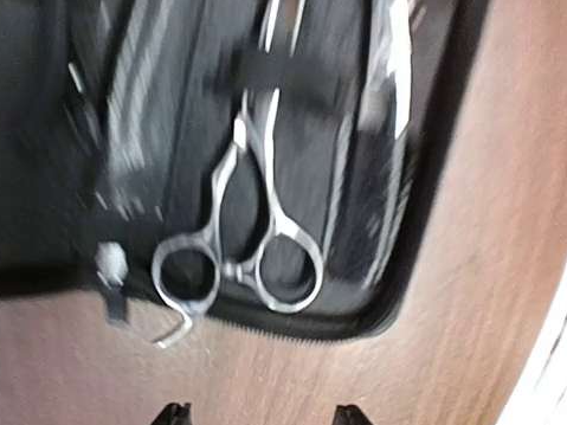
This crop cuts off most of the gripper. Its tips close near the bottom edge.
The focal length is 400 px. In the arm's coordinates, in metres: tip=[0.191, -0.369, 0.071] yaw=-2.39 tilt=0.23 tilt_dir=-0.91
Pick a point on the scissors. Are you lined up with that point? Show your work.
Scissors: pixel (251, 131)
Going straight down, the gripper lands at: (258, 327)
Gap right in the picture: about -0.002 m
Gap up in the picture: about 0.072 m
Picture right, in the arm's axes = (cos(yaw), sin(yaw)) = (cos(-2.39), sin(-2.39)) = (-0.731, -0.683)
Picture up, in the arm's axes = (-sin(yaw), cos(yaw)) = (0.683, -0.731)
Move = gap right * picture right + gap up * picture up = -0.002 * (-0.731, -0.683) + 0.072 * (0.683, -0.731) = (0.051, -0.051) m
Goal = tip + move = (0.191, -0.369) + (0.051, -0.051) = (0.242, -0.420) m
Distance to move = sqrt(0.051^2 + (-0.051)^2) = 0.072 m
Lined up (within 0.02 m)? 0.072 >= 0.02, so no
